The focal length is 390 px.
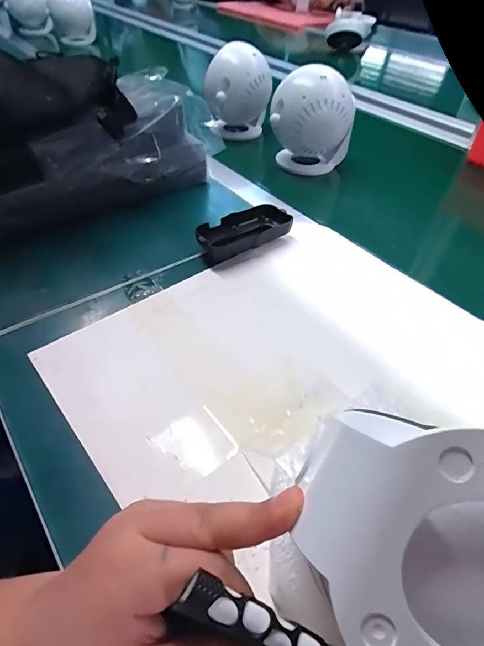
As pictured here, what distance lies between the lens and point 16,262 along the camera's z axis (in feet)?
1.59

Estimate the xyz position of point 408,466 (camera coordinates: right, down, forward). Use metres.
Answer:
(0.055, 0.048, 0.130)

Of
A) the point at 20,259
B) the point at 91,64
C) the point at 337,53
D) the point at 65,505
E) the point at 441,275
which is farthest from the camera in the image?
the point at 337,53

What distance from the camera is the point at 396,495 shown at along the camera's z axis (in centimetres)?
12.9

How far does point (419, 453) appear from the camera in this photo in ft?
0.43

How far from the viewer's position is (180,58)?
2.11 meters

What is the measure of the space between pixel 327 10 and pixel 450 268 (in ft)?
4.23

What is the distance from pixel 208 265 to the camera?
424 mm

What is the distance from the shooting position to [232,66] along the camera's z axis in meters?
0.61

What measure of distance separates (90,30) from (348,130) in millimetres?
964

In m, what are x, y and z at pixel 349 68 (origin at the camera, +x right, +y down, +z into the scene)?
(0.327, -0.772, 1.198)

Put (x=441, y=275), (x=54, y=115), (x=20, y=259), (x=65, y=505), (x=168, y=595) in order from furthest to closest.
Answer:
(x=441, y=275)
(x=20, y=259)
(x=54, y=115)
(x=65, y=505)
(x=168, y=595)

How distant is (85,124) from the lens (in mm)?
421

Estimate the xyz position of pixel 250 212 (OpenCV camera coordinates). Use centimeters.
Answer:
(1.0, -12.8, 45.7)

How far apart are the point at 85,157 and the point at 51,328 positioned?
0.20 metres

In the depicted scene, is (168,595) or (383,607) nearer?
(383,607)

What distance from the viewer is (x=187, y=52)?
2131mm

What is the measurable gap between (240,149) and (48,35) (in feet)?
3.07

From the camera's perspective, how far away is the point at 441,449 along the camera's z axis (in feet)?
0.43

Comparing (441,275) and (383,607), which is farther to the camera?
(441,275)

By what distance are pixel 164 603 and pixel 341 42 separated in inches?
53.29

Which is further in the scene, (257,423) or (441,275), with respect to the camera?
(441,275)

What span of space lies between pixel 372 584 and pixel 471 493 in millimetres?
44
